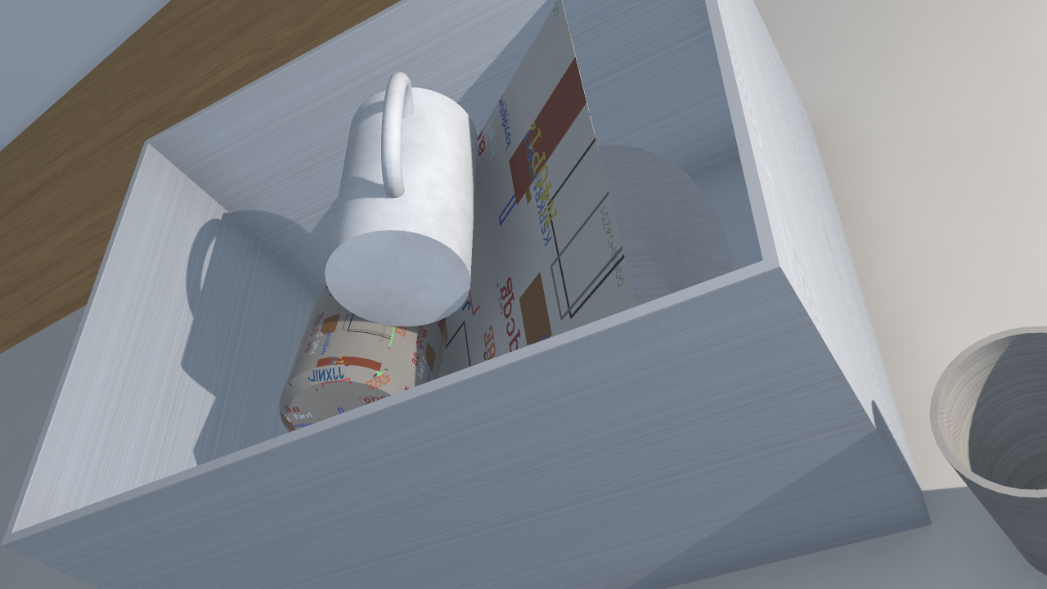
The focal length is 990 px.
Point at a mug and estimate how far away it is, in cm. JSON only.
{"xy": [406, 210], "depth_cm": 50.1}
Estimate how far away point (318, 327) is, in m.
0.554
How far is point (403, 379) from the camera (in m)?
0.528
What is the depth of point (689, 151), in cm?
68.7
